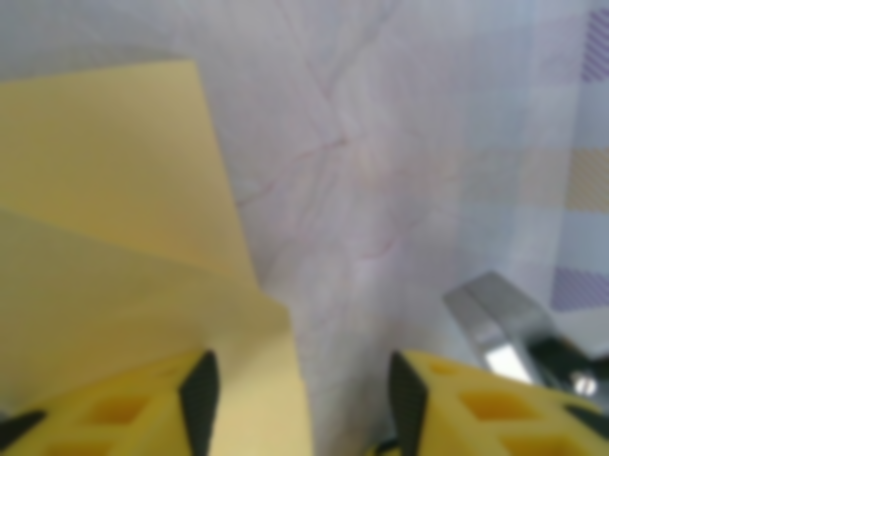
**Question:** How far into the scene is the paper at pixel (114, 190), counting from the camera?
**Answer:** 7.5 centimeters.

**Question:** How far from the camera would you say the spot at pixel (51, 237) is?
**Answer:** 6.8 centimeters.

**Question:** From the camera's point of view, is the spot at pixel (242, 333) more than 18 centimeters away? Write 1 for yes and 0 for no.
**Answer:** 0

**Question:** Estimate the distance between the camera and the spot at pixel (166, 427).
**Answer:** 6.1 centimeters.

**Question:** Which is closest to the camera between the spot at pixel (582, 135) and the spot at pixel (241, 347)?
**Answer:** The spot at pixel (241, 347).

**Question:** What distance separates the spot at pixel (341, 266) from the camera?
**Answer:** 13.6 centimeters.

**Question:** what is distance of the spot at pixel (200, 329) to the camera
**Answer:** 9.4 centimeters.

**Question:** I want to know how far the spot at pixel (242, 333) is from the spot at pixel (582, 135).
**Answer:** 57.9 centimeters.

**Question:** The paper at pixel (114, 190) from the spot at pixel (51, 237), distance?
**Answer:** 1.4 centimeters.

